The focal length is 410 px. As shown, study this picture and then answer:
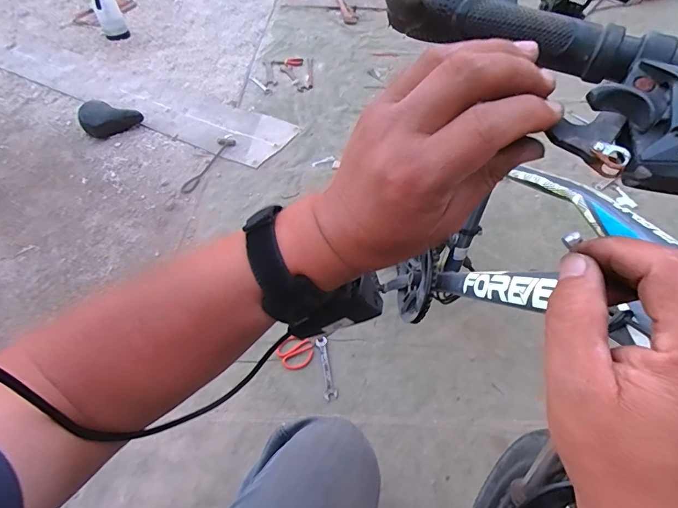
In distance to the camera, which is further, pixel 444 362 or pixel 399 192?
pixel 444 362

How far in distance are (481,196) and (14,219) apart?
1770mm

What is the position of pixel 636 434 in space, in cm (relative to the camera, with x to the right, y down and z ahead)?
(11.5, 7.0, 15.2)

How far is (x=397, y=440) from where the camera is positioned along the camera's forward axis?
894mm

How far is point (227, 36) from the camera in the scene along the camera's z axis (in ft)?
7.059

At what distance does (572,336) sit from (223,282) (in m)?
0.191

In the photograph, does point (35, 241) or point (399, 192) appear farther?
point (35, 241)

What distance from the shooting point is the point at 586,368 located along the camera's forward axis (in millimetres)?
167

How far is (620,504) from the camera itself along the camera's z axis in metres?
0.157

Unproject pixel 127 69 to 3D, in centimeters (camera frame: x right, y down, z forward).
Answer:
(-105.6, -92.0, 207.1)

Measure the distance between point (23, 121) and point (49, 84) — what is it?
0.352 metres

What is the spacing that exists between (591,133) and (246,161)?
145.8cm

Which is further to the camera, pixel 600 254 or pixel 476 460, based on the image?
pixel 476 460

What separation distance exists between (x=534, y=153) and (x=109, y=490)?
3.421 ft

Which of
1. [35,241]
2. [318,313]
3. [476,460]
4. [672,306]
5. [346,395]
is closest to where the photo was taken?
[672,306]

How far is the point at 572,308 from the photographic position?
17.8cm

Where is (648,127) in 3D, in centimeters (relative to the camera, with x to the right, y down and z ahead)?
(14.1, -5.8, 18.0)

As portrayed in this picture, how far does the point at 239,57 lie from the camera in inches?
79.79

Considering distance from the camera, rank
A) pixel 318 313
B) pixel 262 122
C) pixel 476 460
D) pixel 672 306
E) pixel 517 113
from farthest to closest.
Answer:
pixel 262 122, pixel 476 460, pixel 318 313, pixel 517 113, pixel 672 306

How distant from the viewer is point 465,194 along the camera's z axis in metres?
0.216

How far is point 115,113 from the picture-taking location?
1701mm

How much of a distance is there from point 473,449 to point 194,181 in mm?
1278

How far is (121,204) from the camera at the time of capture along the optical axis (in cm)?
149.6
